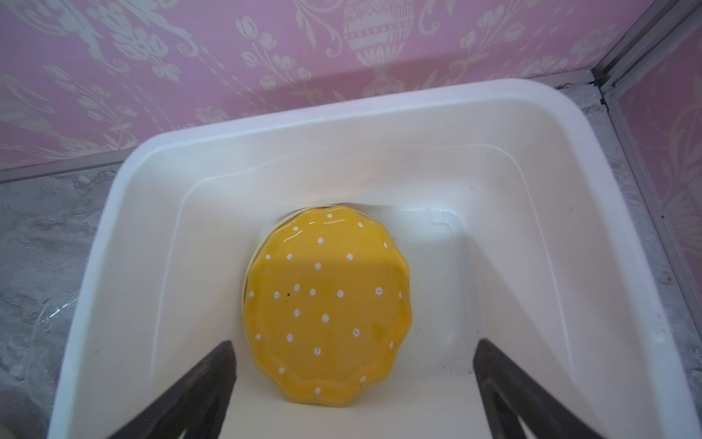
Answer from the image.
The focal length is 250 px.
**Out of the scalloped yellow dotted plate seen at x=327, y=311 and the white plastic bin seen at x=476, y=167, which is closer in?
Options: the white plastic bin | the scalloped yellow dotted plate**
the white plastic bin

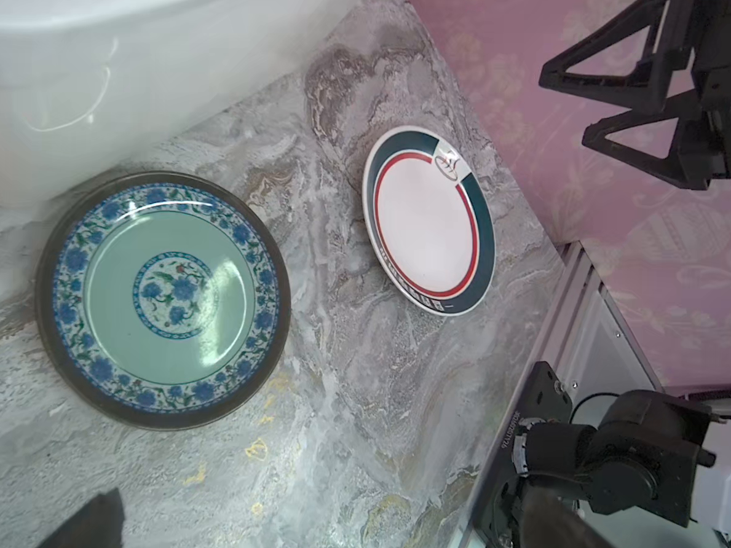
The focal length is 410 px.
**Out of the white teal-rimmed plate seen at x=427, y=215 and the teal patterned plate seen at x=161, y=277, which is closer in?
Options: the teal patterned plate | the white teal-rimmed plate**
the teal patterned plate

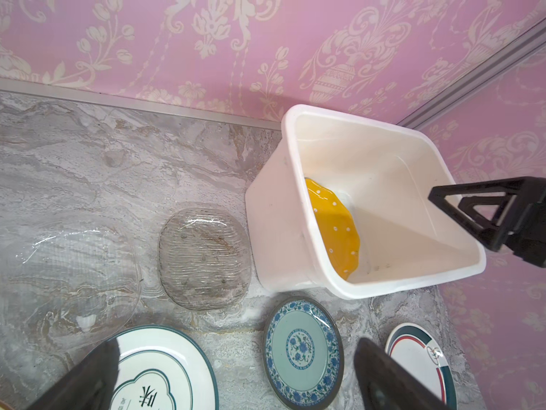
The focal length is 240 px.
**Out of the white plastic bin seen at x=375, y=161 and the teal patterned plate seen at x=303, y=344, which is closer in?
Options: the teal patterned plate | the white plastic bin**
the teal patterned plate

